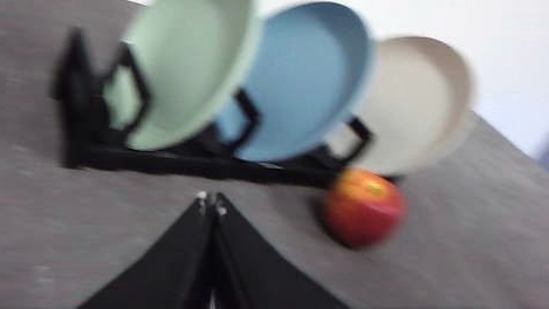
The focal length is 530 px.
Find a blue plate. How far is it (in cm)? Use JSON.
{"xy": [308, 76], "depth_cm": 56.5}
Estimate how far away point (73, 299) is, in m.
0.36
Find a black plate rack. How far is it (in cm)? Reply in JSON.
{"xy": [94, 144], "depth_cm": 47.1}
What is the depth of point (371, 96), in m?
0.67
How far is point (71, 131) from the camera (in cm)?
47.1
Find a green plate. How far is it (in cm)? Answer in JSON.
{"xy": [193, 41], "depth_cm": 52.1}
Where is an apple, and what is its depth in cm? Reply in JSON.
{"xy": [362, 207], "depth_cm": 49.7}
